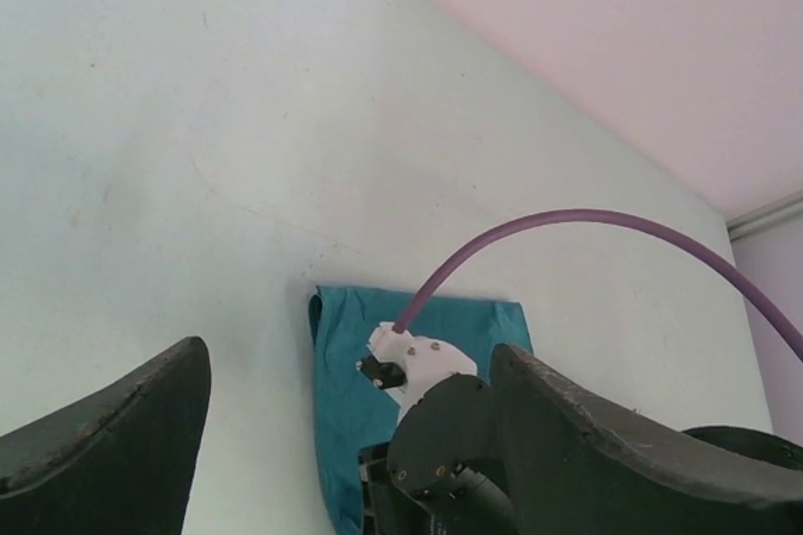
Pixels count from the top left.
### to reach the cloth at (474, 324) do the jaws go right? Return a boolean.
True

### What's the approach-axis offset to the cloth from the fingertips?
About 24.9 centimetres

